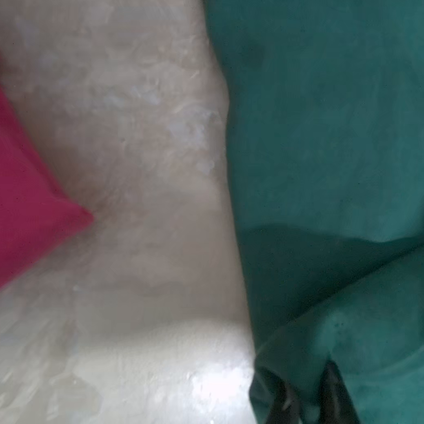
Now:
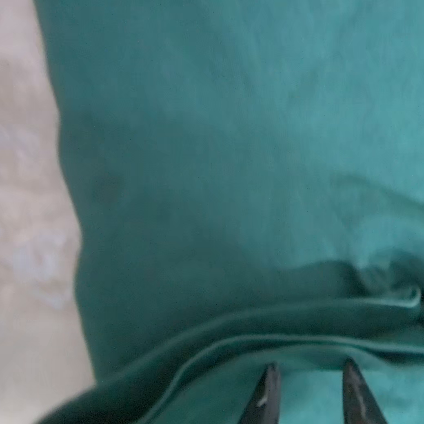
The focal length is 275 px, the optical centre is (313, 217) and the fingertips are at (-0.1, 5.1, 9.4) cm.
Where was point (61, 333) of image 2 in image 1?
[208, 193]
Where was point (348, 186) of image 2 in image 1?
out of view
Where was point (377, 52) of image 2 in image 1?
out of view
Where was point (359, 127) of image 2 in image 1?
out of view
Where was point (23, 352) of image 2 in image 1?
[182, 207]
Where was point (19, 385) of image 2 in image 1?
[180, 233]
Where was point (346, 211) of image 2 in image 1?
out of view
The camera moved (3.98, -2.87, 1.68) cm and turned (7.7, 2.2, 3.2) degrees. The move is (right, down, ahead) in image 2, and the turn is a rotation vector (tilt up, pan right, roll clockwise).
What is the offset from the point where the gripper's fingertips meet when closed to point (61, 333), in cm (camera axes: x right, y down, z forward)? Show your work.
Match in image 1: (208, 193)
Lens distortion: small
With the camera's turn undone = (208, 193) rotated by (-7.7, -2.2, -3.2) degrees = (196, 236)
Parallax in x = 196 - 61 = 135 px
Pixels from centre = 196 - 313 = -117 px
Depth = (focal length × move right - pixels from centre × move ahead) / parallax = (275 × 3.98 - (-117) × 1.68) / 135 = (1094.5 - (-196.56)) / 135 = 1291.06 / 135 = 9.6 cm
Right of the camera ≈ -8.8 cm
Down from the camera ≈ 3.8 cm
Offset = (right, down, depth) - fingertips = (-8.8, 3.8, 9.6) - (-0.1, 5.1, 9.4) = (-8.7, -1.3, 0.2) cm
Between the fingers? no
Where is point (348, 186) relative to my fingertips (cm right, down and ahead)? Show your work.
Match in image 1: out of view, so can't triangulate
Depth by eye ≈ 12.2 cm
Right of the camera = (x - centre x) × depth / focal length = (348 - 313) × 12.2 / 275 = 1.6 cm
Down from the camera = (y - centre y) × depth / focal length = (186 - 217) × 12.2 / 275 = -1.4 cm
Offset = (right, down, depth) - fingertips = (1.6, -1.4, 12.2) - (-0.1, 5.1, 9.4) = (1.7, -6.5, 2.8) cm
Between the fingers? no
